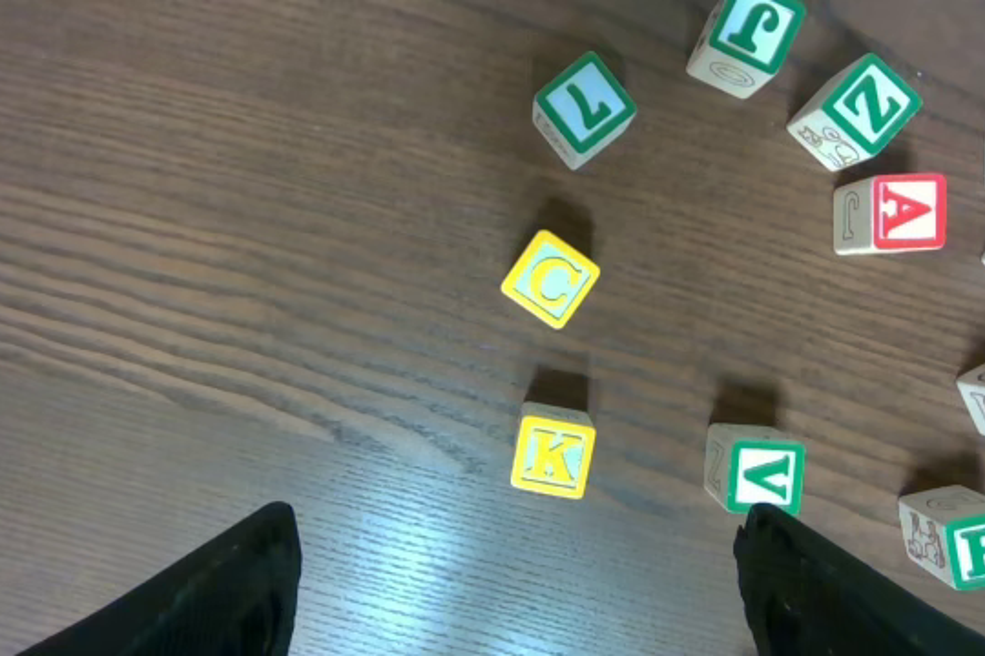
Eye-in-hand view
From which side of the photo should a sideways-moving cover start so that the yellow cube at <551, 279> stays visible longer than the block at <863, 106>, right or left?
Right.

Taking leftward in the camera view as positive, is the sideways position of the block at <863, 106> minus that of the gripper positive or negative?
Negative.

